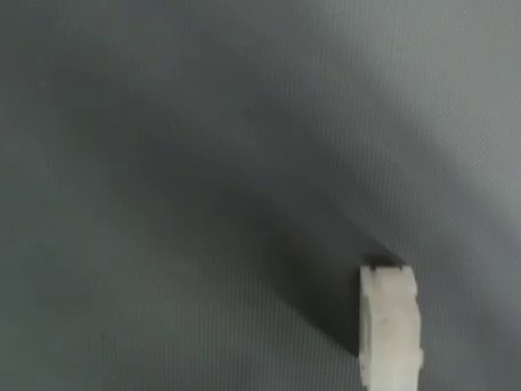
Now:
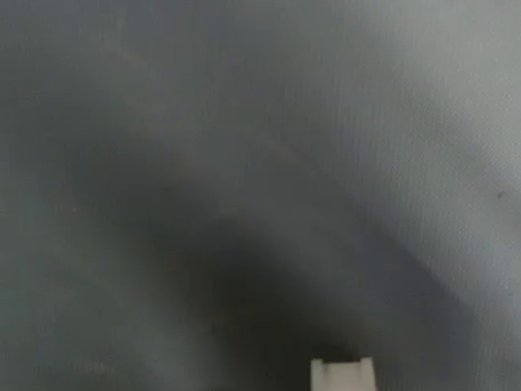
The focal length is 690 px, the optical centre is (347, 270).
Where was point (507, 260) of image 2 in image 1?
out of view
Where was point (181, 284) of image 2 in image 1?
[256, 197]
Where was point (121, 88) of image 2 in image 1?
[217, 27]
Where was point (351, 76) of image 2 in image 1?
[406, 21]
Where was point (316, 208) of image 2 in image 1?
[371, 133]
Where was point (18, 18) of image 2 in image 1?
out of view
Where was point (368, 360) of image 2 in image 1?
[409, 268]
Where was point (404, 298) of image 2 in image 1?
[441, 213]
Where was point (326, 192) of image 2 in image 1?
[381, 119]
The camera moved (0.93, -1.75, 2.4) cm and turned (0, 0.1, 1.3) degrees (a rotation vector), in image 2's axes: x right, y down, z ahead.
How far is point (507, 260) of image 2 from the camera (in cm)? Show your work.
Same point in image 1: out of view, so can't triangulate
Estimated depth ≈ 12.0 cm
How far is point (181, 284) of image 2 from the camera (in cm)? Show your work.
Same point in image 1: (256, 197)
Lens distortion: small
Without the rotation = (256, 197) rotated by (0, -0.1, -1.3) degrees = (253, 199)
Shift in y = 199 - 284 = -85 px
Pixels from centre = 199 - 270 = -71 px
Depth = (focal length * move down - pixels from centre * move ahead) / shift = (690 * (-1.75) - (-71) * 2.4) / (-85) = (-1207.5 - (-170.4)) / (-85) = -1037.1 / (-85) = 12.2 cm
